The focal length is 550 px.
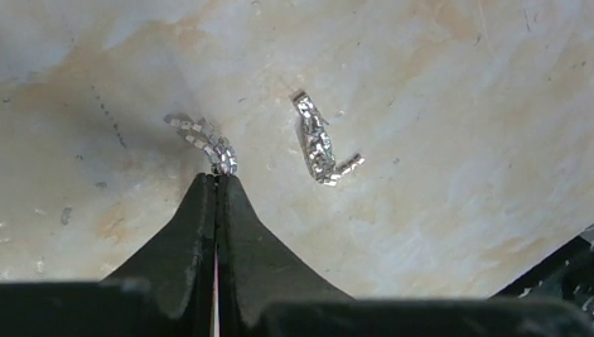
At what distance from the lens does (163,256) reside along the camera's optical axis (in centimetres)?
8.8

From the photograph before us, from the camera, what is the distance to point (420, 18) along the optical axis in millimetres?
170

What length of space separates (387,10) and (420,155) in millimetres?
69

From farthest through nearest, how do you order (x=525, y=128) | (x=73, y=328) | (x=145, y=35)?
(x=525, y=128) → (x=145, y=35) → (x=73, y=328)

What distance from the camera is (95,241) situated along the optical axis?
15.5 centimetres

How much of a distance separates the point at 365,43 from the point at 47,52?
0.09 m

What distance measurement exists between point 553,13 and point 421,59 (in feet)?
0.19

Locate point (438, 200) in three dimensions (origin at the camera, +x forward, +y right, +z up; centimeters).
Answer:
(23.9, 5.7, -1.2)

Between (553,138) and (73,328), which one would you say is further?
(553,138)

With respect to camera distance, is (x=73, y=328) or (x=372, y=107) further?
(x=372, y=107)

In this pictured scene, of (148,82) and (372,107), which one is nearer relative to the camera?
(148,82)

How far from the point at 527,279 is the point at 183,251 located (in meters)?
0.30

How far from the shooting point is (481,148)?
0.23 m

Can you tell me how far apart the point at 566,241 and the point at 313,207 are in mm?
202

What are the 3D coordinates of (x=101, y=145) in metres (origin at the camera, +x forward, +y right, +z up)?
(0.137, -0.051, 0.006)

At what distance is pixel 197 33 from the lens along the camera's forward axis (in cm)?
13.2

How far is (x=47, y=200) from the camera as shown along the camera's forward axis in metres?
0.14

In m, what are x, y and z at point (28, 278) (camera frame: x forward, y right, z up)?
(0.150, -0.077, -0.032)

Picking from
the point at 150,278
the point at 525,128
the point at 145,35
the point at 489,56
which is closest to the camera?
the point at 150,278

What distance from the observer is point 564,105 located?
24.4 centimetres

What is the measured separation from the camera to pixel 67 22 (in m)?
0.11

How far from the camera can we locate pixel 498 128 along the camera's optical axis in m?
0.23

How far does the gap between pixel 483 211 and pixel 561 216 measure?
2.81 inches
